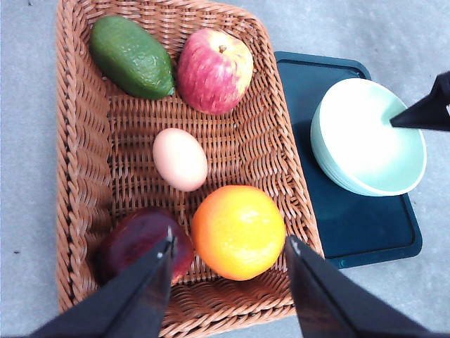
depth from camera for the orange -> 0.245 m
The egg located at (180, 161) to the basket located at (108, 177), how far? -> 0.066 m
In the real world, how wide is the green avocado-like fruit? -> 0.054 m
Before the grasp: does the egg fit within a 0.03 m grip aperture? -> no
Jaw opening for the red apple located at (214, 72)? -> 0.067 m
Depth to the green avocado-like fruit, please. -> 0.274 m
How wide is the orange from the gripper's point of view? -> 0.073 m
